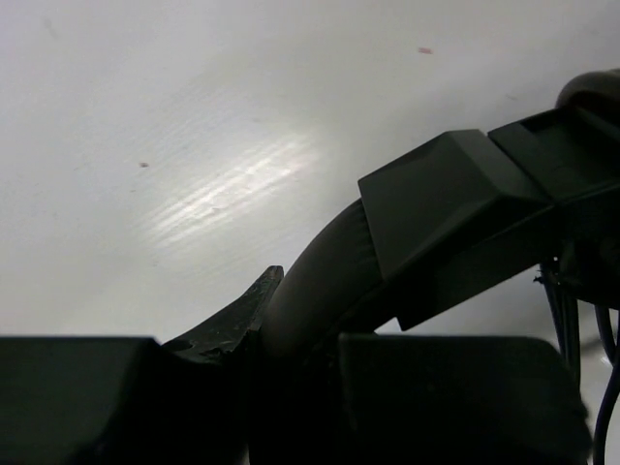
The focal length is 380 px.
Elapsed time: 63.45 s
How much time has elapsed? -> 63.45 s
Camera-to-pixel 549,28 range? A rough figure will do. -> 24 cm
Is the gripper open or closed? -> The gripper is at least partly open, with a gap between its two jaws.
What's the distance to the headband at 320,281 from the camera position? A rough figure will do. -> 7 cm
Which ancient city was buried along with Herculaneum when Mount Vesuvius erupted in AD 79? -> Pompeii was buried by the eruption.
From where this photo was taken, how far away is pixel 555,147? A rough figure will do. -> 6 cm
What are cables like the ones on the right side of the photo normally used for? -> Carrying power or signals
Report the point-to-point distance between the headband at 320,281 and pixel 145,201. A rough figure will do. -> 25 cm
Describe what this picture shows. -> A curved black object with an angular block on it and thin cables at the right is seen close up between dark gripper jaws, above a shiny whitish surface with a few small specks.
